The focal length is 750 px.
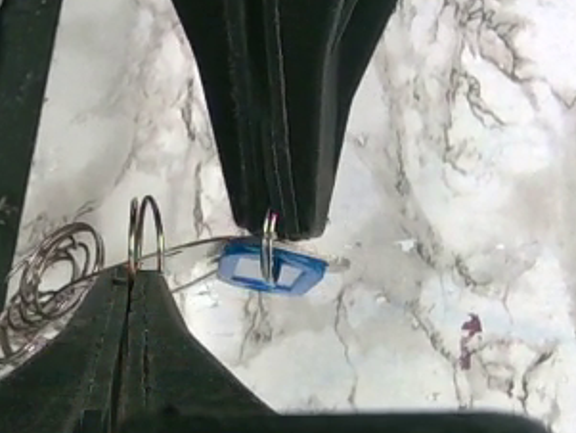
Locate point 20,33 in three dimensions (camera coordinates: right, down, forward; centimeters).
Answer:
(-12.7, -8.7, 34.0)

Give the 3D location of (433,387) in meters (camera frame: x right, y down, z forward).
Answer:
(0.063, 0.076, 0.349)

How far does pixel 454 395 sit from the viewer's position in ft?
1.149

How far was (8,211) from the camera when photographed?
0.325m

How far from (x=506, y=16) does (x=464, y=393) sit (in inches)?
7.24

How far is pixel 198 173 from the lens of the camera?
0.343 metres

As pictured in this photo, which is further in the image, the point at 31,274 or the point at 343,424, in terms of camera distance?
the point at 31,274

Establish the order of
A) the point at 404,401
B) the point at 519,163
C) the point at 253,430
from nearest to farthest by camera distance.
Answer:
the point at 253,430 → the point at 404,401 → the point at 519,163

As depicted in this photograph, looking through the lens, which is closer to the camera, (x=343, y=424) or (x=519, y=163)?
(x=343, y=424)

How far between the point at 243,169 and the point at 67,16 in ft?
0.803

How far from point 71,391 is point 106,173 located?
0.856ft

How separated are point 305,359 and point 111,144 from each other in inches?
5.11

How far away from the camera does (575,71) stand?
390mm

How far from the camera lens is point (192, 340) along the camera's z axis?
0.104 metres

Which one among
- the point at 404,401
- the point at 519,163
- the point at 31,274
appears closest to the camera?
the point at 31,274

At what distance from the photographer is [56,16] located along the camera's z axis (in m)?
0.345

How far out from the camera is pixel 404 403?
0.345m

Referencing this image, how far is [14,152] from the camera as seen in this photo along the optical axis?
0.331 meters

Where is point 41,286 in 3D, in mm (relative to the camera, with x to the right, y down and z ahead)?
(-109, 31, 321)

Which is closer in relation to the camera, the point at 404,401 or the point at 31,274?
the point at 31,274

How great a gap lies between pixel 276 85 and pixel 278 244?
0.037 meters

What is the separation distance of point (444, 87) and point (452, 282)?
0.307ft

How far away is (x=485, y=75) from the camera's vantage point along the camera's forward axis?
1.248 feet
